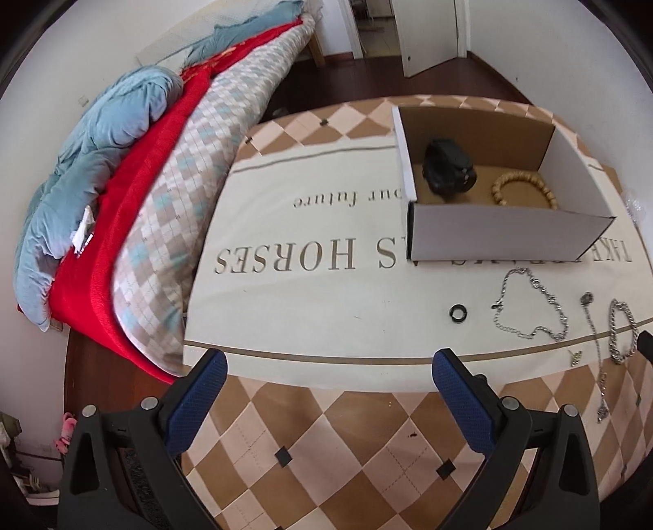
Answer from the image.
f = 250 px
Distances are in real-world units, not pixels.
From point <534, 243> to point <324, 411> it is 0.20 m.
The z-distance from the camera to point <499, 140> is 0.18 m.
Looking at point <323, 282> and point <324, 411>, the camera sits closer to point <324, 411>.
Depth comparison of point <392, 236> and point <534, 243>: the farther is point <392, 236>.
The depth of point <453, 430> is 0.13 m.
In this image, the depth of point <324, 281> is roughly 0.21 m.
